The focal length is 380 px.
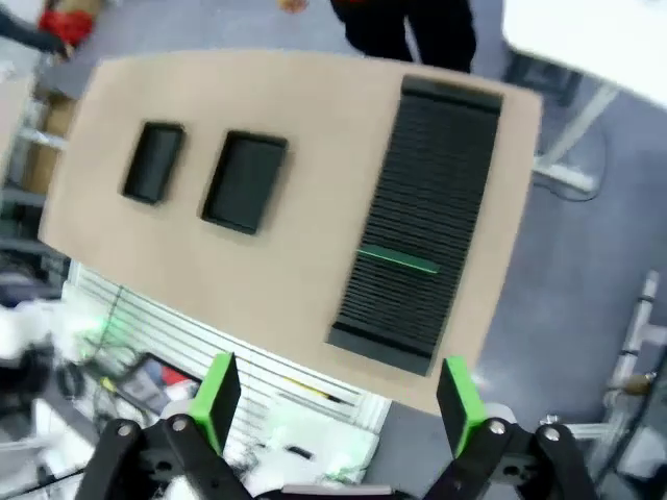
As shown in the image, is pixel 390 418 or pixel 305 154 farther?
pixel 390 418

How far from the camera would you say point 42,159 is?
1.764 m

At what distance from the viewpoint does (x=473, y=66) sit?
1.419 meters

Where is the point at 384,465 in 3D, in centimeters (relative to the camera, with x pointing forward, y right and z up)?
(148.2, 22.7, -91.6)

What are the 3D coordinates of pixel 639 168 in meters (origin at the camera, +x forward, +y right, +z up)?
(1.231, 1.376, 0.413)

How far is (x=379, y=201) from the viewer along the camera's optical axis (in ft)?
2.015

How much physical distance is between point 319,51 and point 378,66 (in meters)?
1.164

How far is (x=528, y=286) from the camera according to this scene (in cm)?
136.0

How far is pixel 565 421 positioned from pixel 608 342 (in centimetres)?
38.5

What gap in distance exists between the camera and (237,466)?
32.24 inches

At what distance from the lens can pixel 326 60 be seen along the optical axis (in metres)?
0.678

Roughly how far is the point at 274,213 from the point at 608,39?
80.2 cm

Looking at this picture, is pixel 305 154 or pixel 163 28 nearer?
pixel 305 154

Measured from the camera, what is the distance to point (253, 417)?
0.818m

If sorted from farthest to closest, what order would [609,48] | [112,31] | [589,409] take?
[112,31]
[589,409]
[609,48]

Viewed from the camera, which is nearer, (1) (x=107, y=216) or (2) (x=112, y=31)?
(1) (x=107, y=216)

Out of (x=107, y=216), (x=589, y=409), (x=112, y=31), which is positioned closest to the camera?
(x=107, y=216)

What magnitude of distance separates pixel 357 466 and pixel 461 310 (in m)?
0.423

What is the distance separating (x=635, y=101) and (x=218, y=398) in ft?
6.619

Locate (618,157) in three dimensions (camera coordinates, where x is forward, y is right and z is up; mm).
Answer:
(1262, 1264, 453)

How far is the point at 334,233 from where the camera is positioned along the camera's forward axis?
656mm

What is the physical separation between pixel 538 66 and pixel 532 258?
0.855m

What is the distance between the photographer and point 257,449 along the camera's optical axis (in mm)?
784
